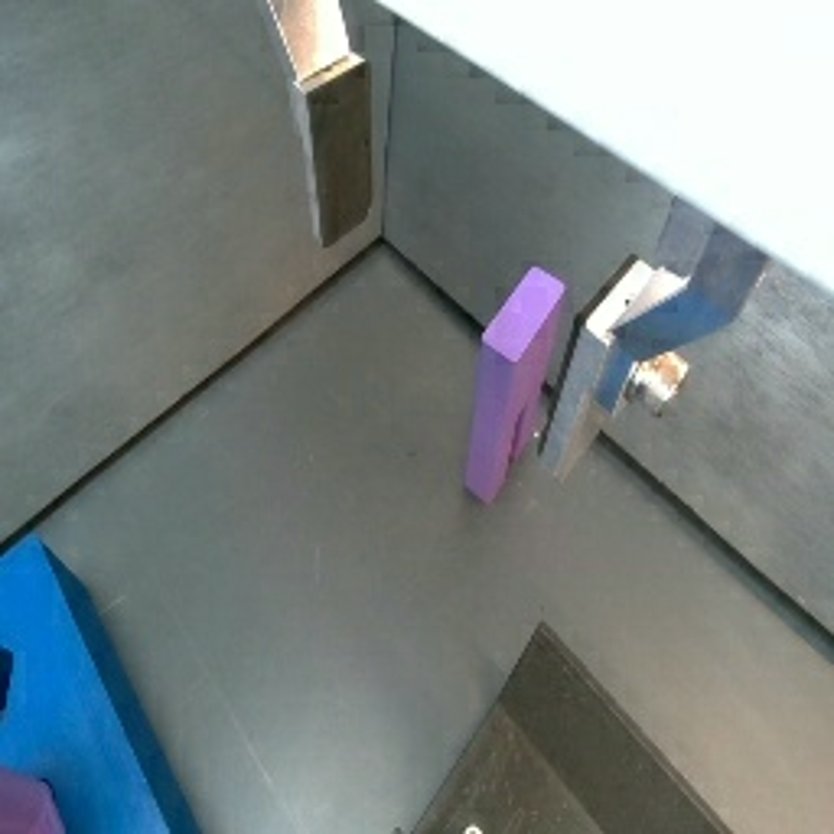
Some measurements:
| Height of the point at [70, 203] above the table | 9.3 centimetres |
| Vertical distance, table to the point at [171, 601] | 0.0 centimetres |
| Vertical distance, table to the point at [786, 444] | 4.7 centimetres |
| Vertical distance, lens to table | 28.0 centimetres |
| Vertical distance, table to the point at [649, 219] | 8.1 centimetres |
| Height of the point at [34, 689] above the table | 5.0 centimetres |
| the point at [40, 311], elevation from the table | 6.7 centimetres |
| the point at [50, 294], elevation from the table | 7.0 centimetres |
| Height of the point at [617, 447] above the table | 0.0 centimetres |
